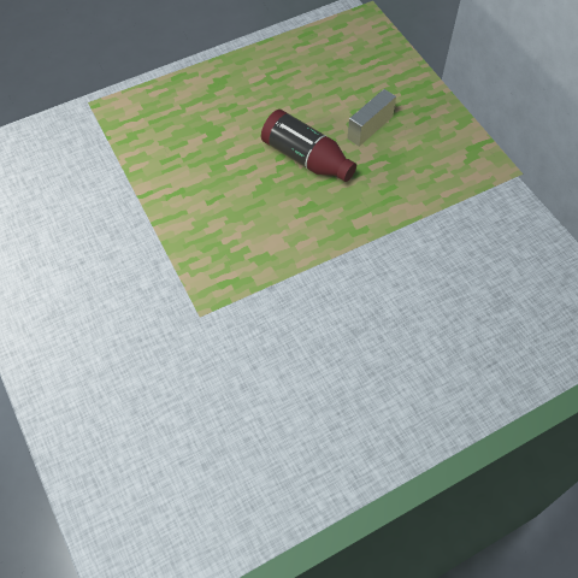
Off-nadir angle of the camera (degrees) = 30 deg
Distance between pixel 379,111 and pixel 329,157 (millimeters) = 118 millimetres
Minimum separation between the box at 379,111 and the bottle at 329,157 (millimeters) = 40 millimetres
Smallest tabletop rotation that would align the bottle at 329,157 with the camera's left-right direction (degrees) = 38 deg
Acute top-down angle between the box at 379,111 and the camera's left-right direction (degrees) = 48 deg
